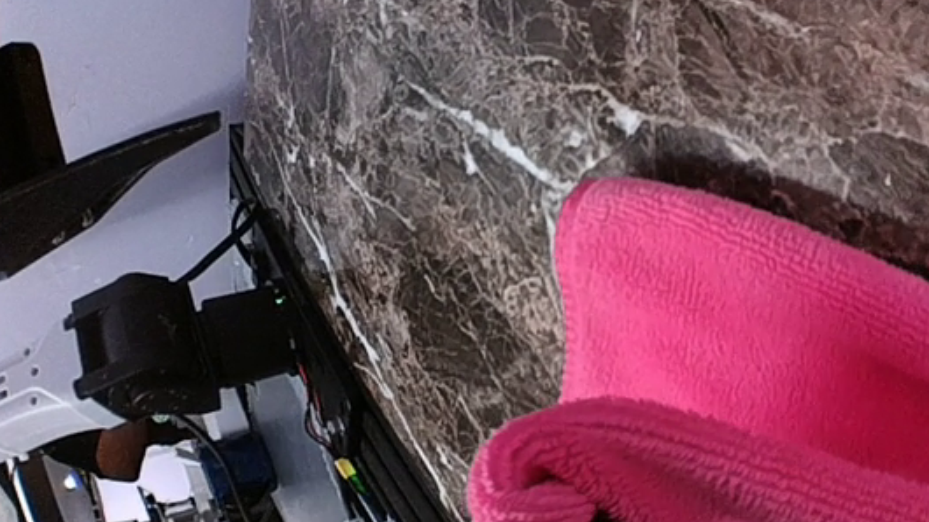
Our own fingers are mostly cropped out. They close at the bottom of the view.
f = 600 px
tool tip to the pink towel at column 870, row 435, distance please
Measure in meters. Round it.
The fingertips are 0.06 meters from the pink towel at column 870, row 435.
